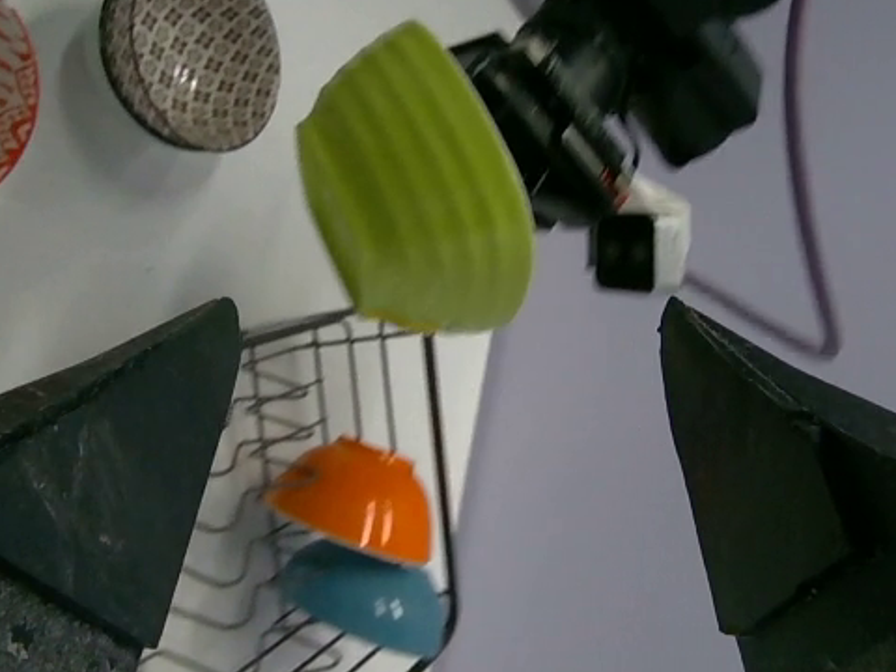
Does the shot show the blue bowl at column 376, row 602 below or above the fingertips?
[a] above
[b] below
[b] below
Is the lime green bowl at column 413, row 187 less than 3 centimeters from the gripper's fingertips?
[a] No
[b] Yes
[a] No
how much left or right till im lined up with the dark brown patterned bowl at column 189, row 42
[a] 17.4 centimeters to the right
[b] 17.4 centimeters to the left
[b] 17.4 centimeters to the left
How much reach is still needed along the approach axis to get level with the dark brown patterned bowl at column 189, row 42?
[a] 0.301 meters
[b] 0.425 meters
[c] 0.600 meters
[a] 0.301 meters
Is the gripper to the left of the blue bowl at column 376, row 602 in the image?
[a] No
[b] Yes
[a] No
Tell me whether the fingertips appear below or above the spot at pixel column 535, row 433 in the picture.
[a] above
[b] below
[a] above
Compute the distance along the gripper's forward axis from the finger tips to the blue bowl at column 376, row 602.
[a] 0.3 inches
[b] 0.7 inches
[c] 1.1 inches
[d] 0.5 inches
[c] 1.1 inches
